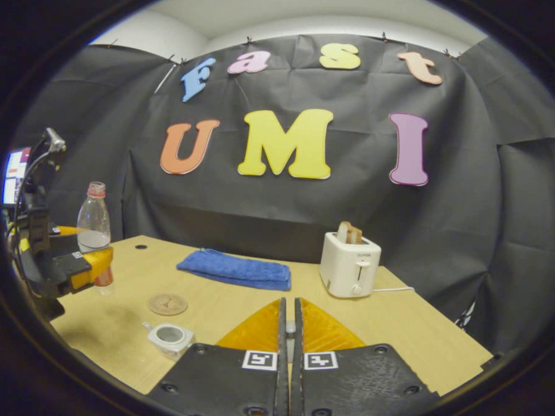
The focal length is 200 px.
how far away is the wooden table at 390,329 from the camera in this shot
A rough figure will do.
11 inches

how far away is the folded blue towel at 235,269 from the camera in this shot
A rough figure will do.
22 inches

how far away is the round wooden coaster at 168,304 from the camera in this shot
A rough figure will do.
13 inches

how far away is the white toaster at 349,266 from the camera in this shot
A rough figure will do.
16 inches

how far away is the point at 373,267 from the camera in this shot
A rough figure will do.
16 inches

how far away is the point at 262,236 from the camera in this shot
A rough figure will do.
28 inches

